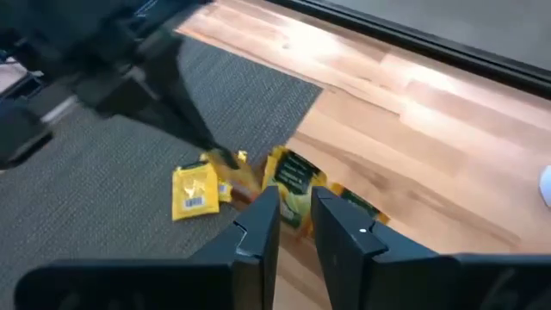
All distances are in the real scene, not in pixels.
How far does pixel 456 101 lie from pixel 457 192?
14.7cm

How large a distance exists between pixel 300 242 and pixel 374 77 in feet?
0.936

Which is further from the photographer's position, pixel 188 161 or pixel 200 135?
pixel 188 161

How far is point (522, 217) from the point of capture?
32.5cm

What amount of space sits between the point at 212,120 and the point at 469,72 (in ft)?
1.339

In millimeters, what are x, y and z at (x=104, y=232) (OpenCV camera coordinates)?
(-222, 103, 367)

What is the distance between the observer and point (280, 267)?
0.326 meters

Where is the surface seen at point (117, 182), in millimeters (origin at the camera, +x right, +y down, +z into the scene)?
(-224, 39, 401)

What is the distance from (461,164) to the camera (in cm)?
36.3

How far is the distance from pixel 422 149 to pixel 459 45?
0.673ft

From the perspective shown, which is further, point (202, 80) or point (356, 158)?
point (202, 80)

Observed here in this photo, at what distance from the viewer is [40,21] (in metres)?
0.149

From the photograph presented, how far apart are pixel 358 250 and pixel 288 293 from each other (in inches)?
11.05

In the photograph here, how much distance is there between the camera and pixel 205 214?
36.5cm

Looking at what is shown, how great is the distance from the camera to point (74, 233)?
1.215ft

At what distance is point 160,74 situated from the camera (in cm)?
17.9

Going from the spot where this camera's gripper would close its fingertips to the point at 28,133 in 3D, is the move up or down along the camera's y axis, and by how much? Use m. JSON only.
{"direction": "up", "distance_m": 0.030}

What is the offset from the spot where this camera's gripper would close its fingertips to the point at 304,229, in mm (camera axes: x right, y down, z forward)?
(26, 68, 217)

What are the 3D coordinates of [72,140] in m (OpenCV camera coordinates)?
(-0.321, -0.023, 0.446)

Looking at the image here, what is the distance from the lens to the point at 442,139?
1.255 feet

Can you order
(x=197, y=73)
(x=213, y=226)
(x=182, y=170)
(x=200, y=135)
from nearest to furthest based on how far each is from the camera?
(x=200, y=135)
(x=213, y=226)
(x=182, y=170)
(x=197, y=73)

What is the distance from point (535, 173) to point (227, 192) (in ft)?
1.288

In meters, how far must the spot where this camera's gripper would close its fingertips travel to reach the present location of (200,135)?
0.118

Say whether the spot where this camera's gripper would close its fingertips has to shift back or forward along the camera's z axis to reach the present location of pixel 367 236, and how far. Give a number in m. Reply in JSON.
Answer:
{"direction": "back", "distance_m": 0.042}

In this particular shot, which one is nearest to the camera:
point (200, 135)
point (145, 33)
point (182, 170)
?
point (145, 33)

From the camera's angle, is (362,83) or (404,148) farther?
(362,83)

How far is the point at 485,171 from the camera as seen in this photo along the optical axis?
0.356 m
